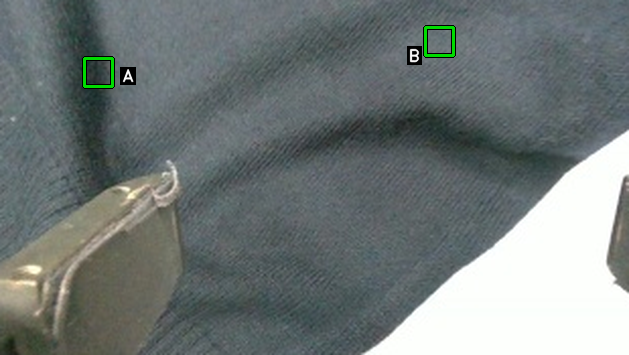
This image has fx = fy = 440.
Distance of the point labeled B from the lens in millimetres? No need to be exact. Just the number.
159

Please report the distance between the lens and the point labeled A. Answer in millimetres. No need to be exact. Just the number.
172

